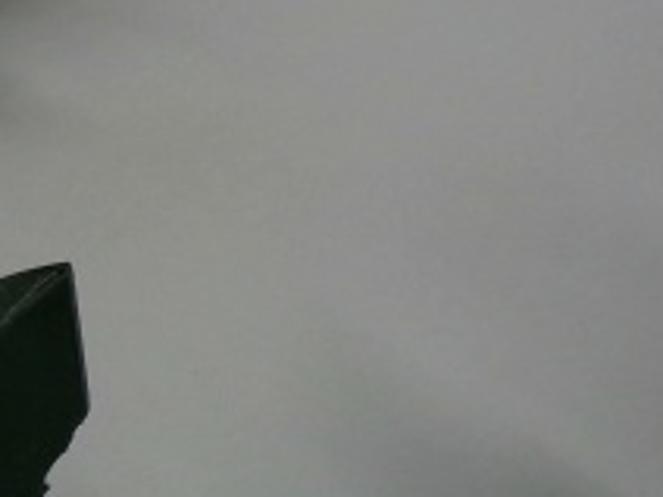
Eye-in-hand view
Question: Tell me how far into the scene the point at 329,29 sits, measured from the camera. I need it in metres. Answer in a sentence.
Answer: From the viewpoint of this photo, the point at 329,29 is 0.271 m away.

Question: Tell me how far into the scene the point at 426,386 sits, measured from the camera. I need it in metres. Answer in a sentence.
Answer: From the viewpoint of this photo, the point at 426,386 is 0.154 m away.

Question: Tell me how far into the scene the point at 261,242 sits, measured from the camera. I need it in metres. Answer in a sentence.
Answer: From the viewpoint of this photo, the point at 261,242 is 0.197 m away.

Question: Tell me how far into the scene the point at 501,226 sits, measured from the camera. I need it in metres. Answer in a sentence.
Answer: From the viewpoint of this photo, the point at 501,226 is 0.182 m away.

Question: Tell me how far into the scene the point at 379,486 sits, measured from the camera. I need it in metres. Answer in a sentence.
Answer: From the viewpoint of this photo, the point at 379,486 is 0.140 m away.

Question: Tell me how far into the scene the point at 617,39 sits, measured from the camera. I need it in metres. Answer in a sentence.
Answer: From the viewpoint of this photo, the point at 617,39 is 0.228 m away.

